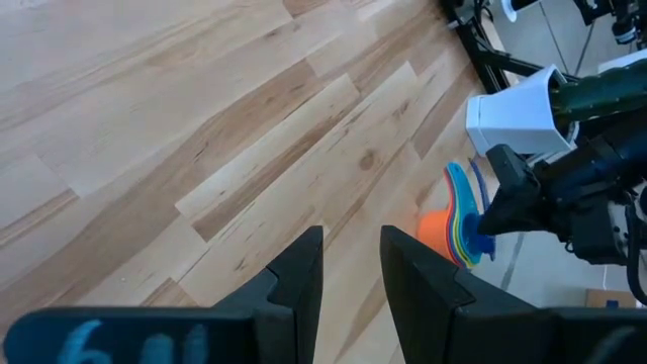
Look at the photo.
[INFO] further back: the spot at pixel <102, 345> or the spot at pixel <216, 205>: the spot at pixel <216, 205>
[INFO] the spot at pixel <179, 62> z distance from camera: 30 centimetres
[INFO] the spot at pixel <81, 101> depth estimate: 25 centimetres
[INFO] range to the spot at pixel <445, 324>: 6 centimetres
[INFO] the spot at pixel <575, 195> z-depth: 31 centimetres
[INFO] depth at the spot at pixel <234, 276>: 30 centimetres
